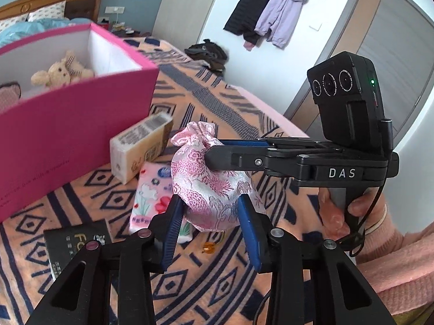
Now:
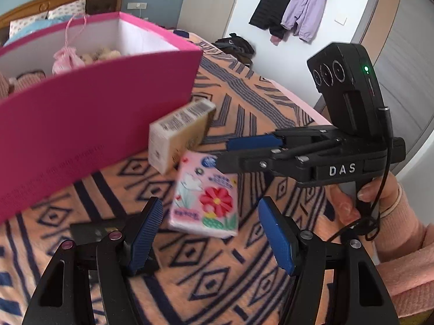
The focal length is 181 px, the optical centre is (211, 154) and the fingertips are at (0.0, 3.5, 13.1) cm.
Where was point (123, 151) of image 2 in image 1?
[89, 163]
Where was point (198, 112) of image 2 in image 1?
[155, 126]
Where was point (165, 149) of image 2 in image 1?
[123, 161]
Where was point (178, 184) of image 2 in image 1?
[136, 194]
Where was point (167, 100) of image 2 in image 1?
[127, 115]
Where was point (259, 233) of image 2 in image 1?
[216, 237]
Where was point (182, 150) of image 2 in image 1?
[141, 162]
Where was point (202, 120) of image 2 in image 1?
[158, 133]
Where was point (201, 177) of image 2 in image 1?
[156, 187]
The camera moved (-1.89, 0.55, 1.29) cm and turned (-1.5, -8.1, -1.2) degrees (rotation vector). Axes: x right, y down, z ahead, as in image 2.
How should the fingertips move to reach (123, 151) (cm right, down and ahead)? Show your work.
In image 1: (89, 163)
Lens distortion: too large to triangulate
Depth by eye ≈ 16.2 cm
Right of the camera ≈ -8.6 cm
Down from the camera ≈ -0.3 cm
From the fingertips = (right, down, depth) − fingertips = (-8.6, -0.3, 16.2) − (0.0, 3.5, 13.1) = (-8.6, -3.8, 3.1) cm
Between the fingers? no
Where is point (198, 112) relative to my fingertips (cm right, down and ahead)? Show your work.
In image 1: (155, 126)
Lens distortion: too large to triangulate
Depth by eye ≈ 16.8 cm
Right of the camera = (x − centre x) × depth / focal length = (198 − 211) × 16.8 / 181 = -1.2 cm
Down from the camera = (y − centre y) × depth / focal length = (112 − 154) × 16.8 / 181 = -3.9 cm
From the fingertips = (right, down, depth) − fingertips = (-1.2, -3.9, 16.8) − (0.0, 3.5, 13.1) = (-1.2, -7.4, 3.7) cm
Between the fingers? no
